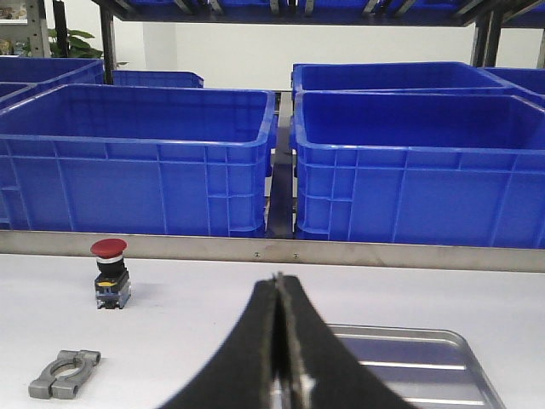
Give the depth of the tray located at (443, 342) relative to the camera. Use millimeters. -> 434 millimeters
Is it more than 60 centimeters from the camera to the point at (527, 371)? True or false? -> false
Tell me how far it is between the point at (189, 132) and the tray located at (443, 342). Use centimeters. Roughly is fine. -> 60 centimeters
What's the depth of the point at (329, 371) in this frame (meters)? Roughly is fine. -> 0.07 meters
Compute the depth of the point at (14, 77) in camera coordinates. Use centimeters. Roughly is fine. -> 114 centimeters
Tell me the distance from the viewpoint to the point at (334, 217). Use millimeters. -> 587 millimeters
